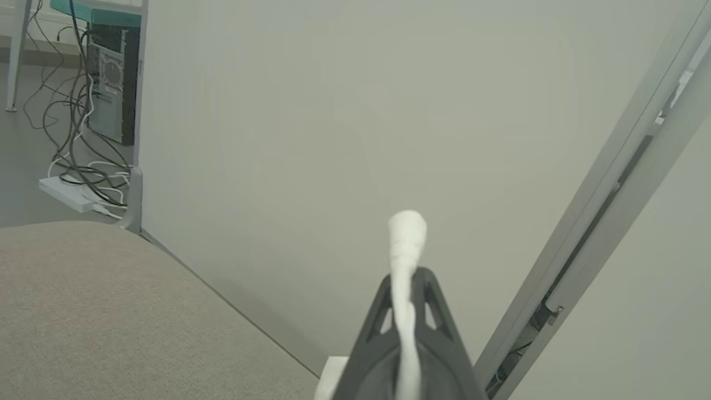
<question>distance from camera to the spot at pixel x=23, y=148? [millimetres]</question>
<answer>1416 millimetres</answer>
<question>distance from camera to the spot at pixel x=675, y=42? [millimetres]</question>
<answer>361 millimetres</answer>
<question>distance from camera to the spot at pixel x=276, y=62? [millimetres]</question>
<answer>680 millimetres</answer>
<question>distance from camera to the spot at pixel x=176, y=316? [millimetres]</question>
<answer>472 millimetres</answer>
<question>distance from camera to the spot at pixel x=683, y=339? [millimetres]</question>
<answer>388 millimetres</answer>
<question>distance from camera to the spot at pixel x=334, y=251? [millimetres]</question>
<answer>686 millimetres</answer>
